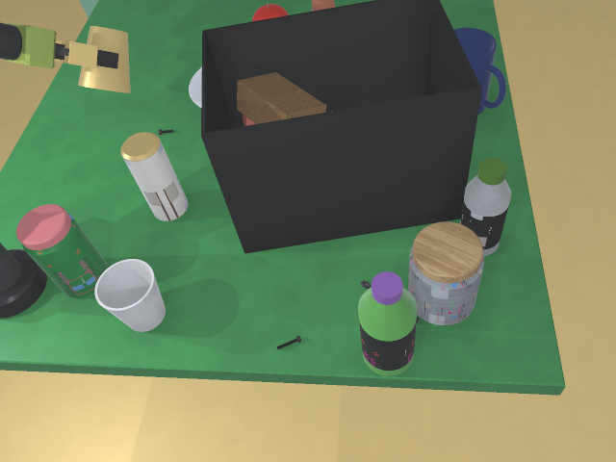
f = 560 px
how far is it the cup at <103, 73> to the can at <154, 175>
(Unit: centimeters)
20.5 cm

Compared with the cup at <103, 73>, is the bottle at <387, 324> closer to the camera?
yep

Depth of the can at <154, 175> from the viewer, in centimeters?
74.0 cm

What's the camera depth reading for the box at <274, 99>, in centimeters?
66.3 cm

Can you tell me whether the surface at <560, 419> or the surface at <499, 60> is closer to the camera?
the surface at <499, 60>

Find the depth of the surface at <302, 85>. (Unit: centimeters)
79.4 cm

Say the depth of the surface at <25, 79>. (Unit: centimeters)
220.6 cm

